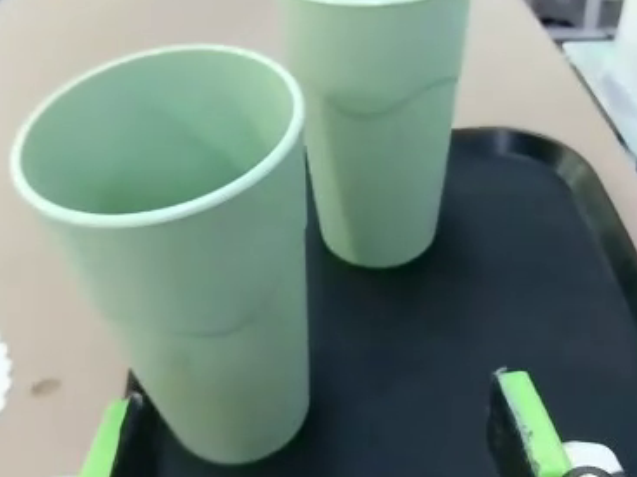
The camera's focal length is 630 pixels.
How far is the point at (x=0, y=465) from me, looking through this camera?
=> 26.8 cm
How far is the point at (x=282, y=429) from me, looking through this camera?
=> 26.0 cm
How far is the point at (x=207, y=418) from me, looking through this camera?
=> 23.1 cm
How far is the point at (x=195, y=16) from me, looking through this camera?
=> 58.8 cm
